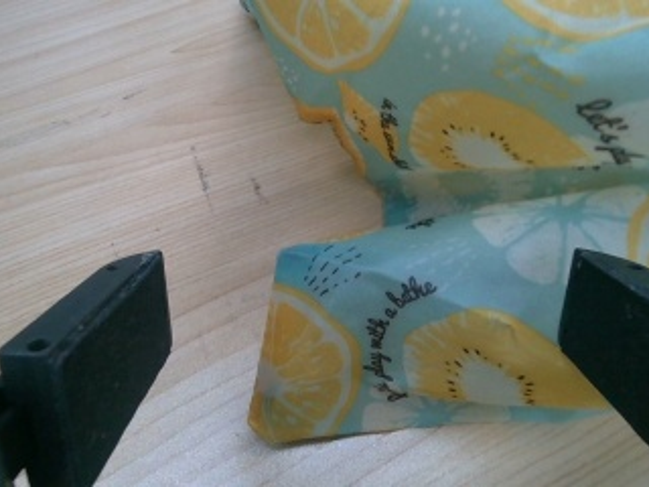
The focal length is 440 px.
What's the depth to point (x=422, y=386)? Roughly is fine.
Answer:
~13 cm.
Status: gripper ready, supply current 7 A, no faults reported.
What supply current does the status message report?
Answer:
The status message reports a supply current of 7 A.
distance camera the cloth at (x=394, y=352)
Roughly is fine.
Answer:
~12 cm.
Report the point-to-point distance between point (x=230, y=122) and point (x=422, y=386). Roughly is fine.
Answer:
~15 cm.
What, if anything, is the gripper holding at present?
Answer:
Nothing; the jaws are open.
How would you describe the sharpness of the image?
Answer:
Slightly soft and grainy.
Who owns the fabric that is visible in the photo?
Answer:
The photo does not show who owns the fabric, so I cannot tell.
